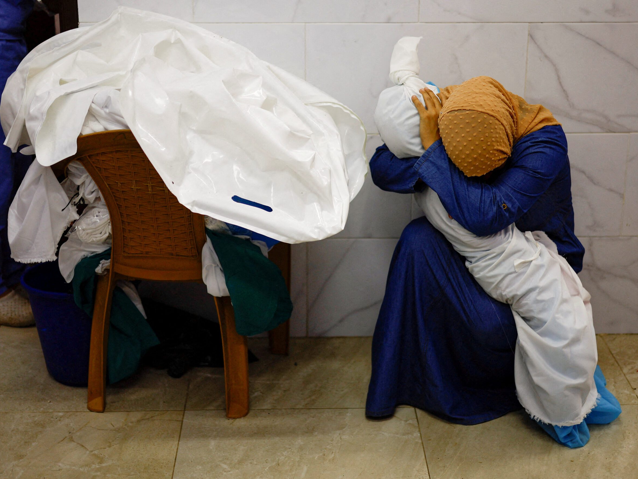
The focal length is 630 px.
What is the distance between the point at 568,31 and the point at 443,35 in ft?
1.27

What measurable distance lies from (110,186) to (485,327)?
103 centimetres

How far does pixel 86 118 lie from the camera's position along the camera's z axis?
148 cm

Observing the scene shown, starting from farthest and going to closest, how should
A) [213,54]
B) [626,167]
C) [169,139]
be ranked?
1. [626,167]
2. [213,54]
3. [169,139]

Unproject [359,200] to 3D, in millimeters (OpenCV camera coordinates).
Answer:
(132, -127, 2083)

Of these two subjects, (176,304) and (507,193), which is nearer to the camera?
(507,193)

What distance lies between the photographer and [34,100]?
4.90ft

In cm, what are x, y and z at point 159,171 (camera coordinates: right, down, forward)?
(-35, -15, 139)

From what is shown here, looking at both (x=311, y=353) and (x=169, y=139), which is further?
(x=311, y=353)

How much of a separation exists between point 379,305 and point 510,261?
66cm

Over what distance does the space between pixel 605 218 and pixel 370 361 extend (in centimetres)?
92

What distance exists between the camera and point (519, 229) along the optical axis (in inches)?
69.3

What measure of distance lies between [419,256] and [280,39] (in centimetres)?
80

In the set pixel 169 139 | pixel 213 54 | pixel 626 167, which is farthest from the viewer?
pixel 626 167

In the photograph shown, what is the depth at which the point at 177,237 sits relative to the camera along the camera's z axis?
1625 mm

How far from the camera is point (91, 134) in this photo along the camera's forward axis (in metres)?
1.45

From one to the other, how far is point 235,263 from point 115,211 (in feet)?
1.07

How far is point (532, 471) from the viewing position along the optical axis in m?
1.59

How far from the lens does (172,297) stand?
7.25 feet

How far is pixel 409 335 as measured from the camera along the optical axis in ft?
5.81

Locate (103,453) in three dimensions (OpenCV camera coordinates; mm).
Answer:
(-553, 549, 1630)

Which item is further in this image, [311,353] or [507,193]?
[311,353]

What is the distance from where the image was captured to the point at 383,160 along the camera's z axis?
5.64 ft
